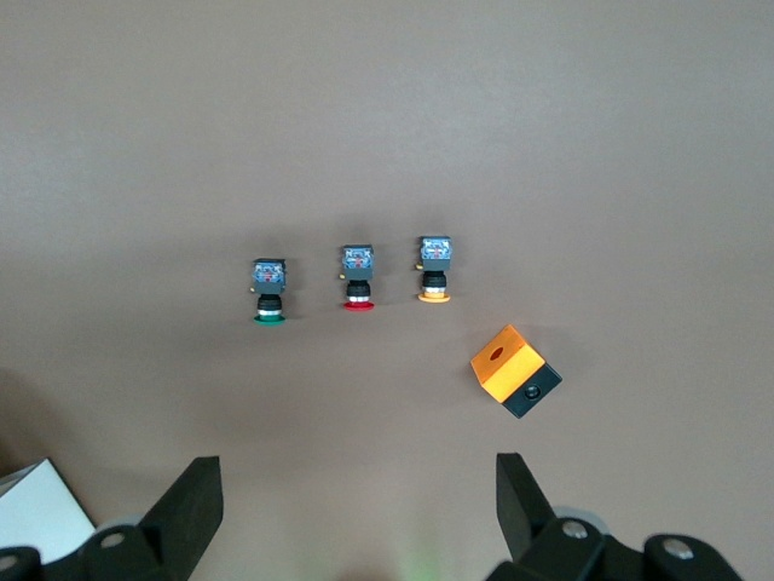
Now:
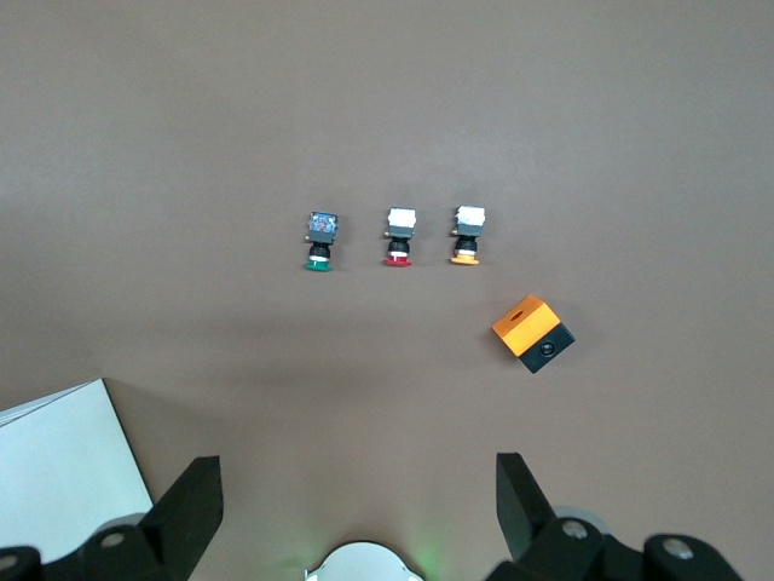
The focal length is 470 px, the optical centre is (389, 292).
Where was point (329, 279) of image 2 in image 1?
[284, 329]
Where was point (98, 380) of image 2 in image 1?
[45, 461]
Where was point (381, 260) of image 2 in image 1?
[340, 303]
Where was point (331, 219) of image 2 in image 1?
[277, 267]
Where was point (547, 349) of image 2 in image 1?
[532, 391]
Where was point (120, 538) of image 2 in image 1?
on the gripper
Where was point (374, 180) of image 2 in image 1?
[321, 215]
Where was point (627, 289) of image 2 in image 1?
[615, 308]
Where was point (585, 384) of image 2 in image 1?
[576, 409]
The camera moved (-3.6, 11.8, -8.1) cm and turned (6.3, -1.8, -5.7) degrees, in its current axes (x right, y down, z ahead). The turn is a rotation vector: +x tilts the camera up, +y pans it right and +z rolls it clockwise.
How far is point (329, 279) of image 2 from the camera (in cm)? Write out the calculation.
Match in image 1: (284, 329)
Lens distortion: small
With the camera's turn undone = (284, 329) rotated by (-6.3, 1.8, 5.7) degrees = (292, 371)
Shift in y = 371 - 279 = 92 px
Pixels from centre = 371 - 292 = 79 px
Depth = (focal length × move down - pixels from centre × move ahead) / shift = (470 × 11.8 - 79 × (-8.1)) / 92 = (5546 - (-639.9)) / 92 = 6185.9 / 92 = 67.2 cm
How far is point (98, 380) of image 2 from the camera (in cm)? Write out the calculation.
Match in image 1: (45, 461)
Lens distortion: small
With the camera's turn undone = (45, 461) rotated by (-6.3, 1.8, 5.7) degrees = (35, 481)
Shift in y = 481 - 380 = 101 px
Pixels from centre = 481 - 292 = 189 px
Depth = (focal length × move down - pixels from centre × move ahead) / shift = (470 × 11.8 - 189 × (-8.1)) / 101 = (5546 - (-1530.9)) / 101 = 7076.9 / 101 = 70.1 cm
